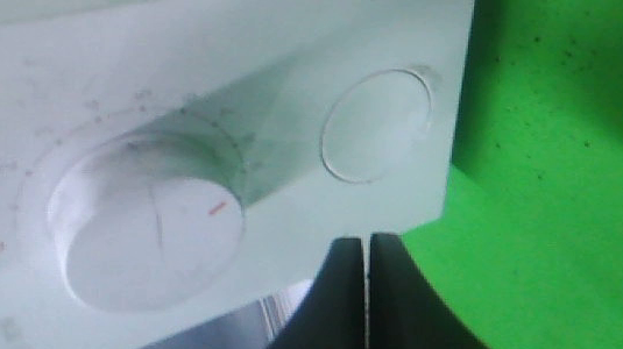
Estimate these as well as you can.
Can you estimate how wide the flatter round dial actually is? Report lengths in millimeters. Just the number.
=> 33
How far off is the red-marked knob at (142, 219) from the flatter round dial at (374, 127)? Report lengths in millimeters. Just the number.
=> 61
